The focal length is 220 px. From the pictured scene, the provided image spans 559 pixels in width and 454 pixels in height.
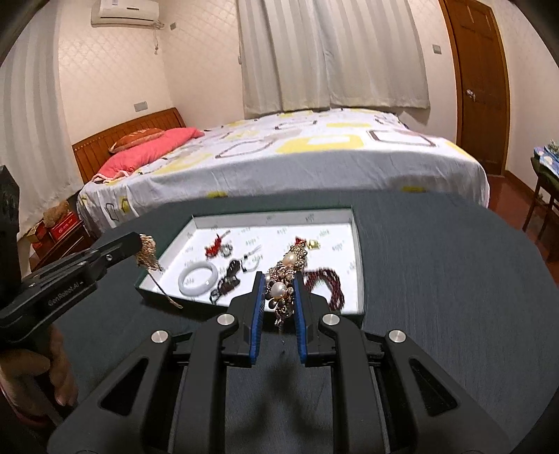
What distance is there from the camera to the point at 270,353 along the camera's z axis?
0.674 feet

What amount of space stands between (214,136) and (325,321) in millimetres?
1533

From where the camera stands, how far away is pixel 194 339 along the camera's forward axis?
0.064 m

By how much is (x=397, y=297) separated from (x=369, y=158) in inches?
14.93

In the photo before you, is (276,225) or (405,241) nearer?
(405,241)

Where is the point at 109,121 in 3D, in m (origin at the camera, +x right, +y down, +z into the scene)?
(-1.468, -0.898, 1.264)

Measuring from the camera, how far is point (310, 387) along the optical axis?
0.540 ft

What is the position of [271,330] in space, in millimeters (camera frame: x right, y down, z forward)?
(-8, 123, 231)

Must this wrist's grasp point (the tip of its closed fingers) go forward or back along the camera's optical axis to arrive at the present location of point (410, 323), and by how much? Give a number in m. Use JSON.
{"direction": "forward", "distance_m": 0.066}

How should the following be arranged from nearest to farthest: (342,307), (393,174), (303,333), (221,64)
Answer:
(303,333) → (342,307) → (393,174) → (221,64)

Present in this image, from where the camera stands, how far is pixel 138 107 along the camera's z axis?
5.002 ft

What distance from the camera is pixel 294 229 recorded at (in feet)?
1.267

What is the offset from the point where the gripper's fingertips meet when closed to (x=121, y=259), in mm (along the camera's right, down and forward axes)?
(-129, -9, 10)

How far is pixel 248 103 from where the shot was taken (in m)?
1.777

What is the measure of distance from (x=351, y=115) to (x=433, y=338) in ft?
4.563

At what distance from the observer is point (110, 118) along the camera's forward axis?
1263 mm

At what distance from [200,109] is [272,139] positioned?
5.450 ft

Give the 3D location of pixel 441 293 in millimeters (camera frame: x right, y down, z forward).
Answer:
(214, 90, 213)

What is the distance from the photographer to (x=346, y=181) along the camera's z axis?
1.742 ft

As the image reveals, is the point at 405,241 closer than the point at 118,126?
Yes

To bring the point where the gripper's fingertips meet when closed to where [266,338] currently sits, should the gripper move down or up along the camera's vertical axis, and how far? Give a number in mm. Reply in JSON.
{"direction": "down", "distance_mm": 93}

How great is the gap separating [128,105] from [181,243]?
1962 mm

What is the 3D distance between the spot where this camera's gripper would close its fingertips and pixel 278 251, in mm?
216

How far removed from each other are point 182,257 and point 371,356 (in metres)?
0.383

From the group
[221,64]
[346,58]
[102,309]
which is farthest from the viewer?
[221,64]

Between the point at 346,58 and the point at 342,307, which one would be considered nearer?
the point at 342,307

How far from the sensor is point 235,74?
167.8 centimetres
